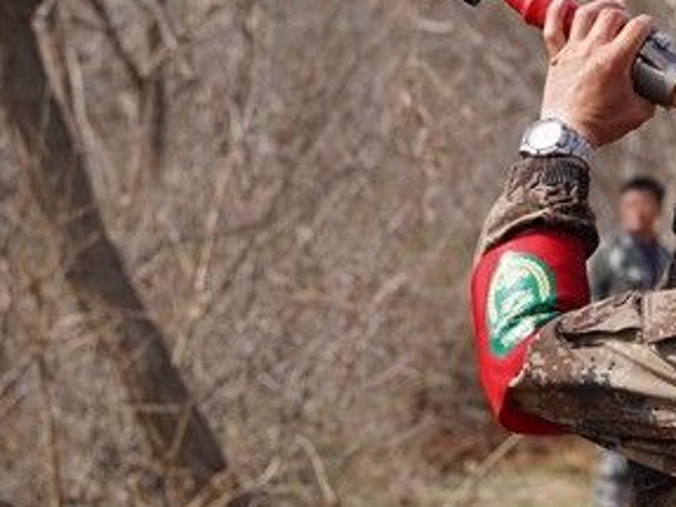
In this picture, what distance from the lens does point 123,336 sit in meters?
7.15

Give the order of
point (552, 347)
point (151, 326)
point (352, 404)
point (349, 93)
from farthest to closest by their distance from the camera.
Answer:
1. point (349, 93)
2. point (352, 404)
3. point (151, 326)
4. point (552, 347)

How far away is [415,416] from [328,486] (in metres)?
3.32

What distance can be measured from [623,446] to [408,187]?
698cm

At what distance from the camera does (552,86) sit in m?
2.91

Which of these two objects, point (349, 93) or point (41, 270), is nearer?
point (41, 270)

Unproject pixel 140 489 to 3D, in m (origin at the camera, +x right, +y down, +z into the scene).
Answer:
(-0.70, 0.84, 7.52)

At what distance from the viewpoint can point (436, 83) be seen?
28.8ft

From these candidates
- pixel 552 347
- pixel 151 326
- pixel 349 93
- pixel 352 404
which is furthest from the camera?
pixel 349 93

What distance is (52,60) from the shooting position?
9.32 meters

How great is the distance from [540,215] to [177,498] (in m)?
4.69

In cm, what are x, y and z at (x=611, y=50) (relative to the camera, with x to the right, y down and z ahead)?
(38, -28, 286)

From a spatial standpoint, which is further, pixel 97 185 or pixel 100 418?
pixel 97 185

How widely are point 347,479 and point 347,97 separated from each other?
2.56 metres

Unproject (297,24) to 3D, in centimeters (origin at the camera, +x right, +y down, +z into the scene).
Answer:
(-21, -123, 1134)

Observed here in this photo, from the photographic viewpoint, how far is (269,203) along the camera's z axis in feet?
28.4

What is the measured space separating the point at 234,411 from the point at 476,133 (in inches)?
138

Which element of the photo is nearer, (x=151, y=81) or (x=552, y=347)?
(x=552, y=347)

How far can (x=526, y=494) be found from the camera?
39.7 feet

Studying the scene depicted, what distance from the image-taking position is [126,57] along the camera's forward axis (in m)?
8.54

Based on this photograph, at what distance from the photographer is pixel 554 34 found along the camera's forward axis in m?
2.95

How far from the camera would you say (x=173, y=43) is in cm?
800

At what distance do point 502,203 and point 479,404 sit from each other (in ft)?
32.2
